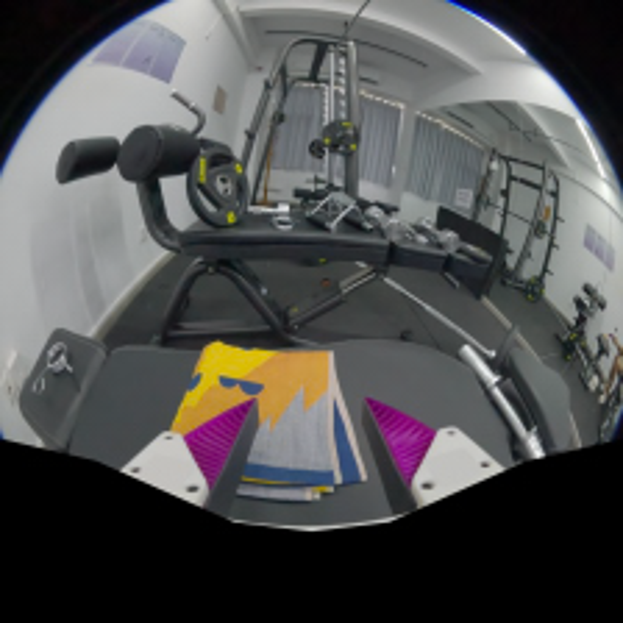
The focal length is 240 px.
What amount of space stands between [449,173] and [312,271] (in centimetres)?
458.8

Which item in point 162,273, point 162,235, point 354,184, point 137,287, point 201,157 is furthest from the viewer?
point 354,184

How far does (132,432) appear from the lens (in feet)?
0.67

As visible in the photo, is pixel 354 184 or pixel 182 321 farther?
pixel 354 184

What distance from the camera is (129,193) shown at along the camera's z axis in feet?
3.21

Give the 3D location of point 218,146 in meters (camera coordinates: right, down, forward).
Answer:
(-0.363, -0.639, 0.731)

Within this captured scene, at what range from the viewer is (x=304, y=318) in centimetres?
95.1

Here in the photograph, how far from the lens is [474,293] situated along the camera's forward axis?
7.013ft

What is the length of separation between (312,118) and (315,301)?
4.15m

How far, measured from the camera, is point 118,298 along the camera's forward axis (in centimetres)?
108.3

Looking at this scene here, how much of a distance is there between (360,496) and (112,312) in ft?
4.73

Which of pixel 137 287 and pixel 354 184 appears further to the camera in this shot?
pixel 354 184

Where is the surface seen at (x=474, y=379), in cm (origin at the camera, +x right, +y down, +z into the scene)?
(30.7, 13.1, 37.2)

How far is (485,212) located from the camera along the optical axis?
423.8 centimetres

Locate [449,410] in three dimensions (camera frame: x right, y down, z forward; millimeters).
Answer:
(212, 154, 309)

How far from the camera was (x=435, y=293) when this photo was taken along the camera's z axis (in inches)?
78.66

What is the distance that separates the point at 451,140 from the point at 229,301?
5.55 m

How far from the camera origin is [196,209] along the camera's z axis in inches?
22.12

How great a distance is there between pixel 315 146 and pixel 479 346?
3.14m

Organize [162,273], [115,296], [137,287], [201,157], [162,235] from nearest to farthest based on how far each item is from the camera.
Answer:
1. [201,157]
2. [162,235]
3. [115,296]
4. [137,287]
5. [162,273]

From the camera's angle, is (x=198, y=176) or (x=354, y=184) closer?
(x=198, y=176)

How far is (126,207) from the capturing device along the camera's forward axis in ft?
3.27

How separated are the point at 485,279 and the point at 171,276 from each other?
2.79m
